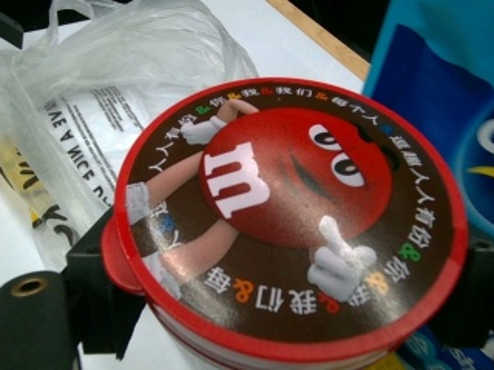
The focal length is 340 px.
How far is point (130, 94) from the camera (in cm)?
39.8
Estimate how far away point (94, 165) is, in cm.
33.7
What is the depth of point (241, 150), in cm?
7.7
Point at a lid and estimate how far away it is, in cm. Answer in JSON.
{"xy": [294, 241], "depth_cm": 6.5}
